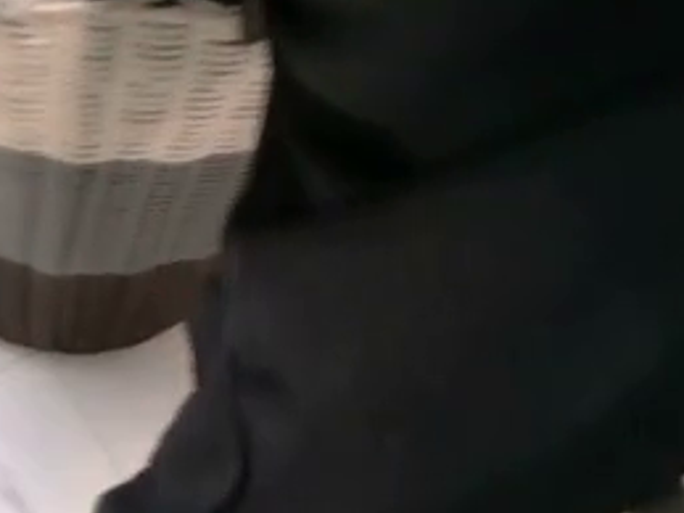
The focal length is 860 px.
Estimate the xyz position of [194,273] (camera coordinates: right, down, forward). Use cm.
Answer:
(-12.7, 1.5, 72.4)

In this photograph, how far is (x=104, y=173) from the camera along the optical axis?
1.764 ft

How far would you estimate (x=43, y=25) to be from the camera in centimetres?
41.3

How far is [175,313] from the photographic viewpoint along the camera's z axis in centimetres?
78.7

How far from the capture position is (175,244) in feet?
2.180

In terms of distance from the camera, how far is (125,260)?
658 millimetres

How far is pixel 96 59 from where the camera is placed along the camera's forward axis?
44.2 centimetres

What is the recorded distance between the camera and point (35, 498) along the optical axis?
2.429ft

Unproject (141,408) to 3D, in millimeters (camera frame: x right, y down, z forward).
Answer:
(-195, 147, 815)

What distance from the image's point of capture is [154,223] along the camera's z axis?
0.621m

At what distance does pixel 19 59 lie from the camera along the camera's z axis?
1.403 ft

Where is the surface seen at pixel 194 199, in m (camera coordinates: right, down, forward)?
(-0.108, -0.040, 0.612)
